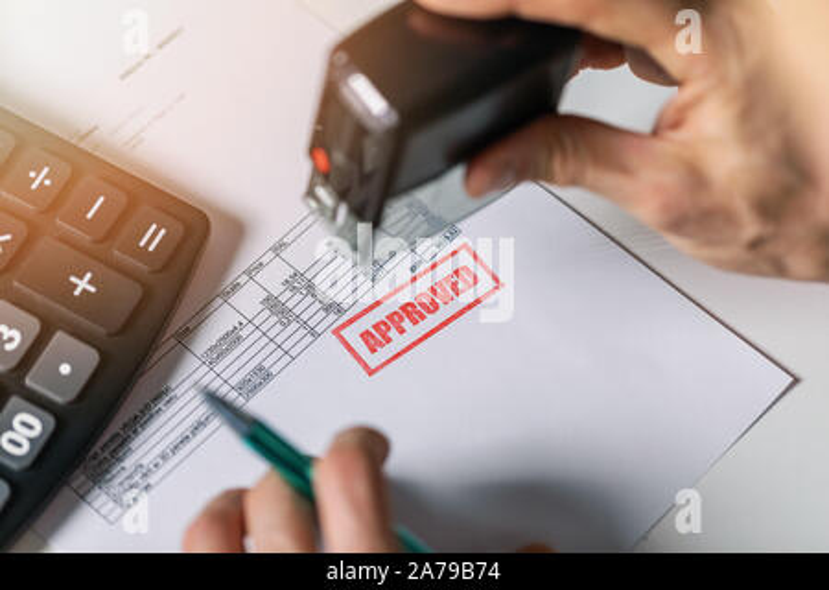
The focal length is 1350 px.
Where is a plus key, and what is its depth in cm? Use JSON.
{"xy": [80, 286], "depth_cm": 37.9}
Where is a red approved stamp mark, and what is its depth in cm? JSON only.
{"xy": [417, 308], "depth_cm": 40.6}
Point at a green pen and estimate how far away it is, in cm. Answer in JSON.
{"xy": [286, 458], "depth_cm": 34.9}
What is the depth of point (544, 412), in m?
0.396
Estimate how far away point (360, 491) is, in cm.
33.8
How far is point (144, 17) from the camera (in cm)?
43.8
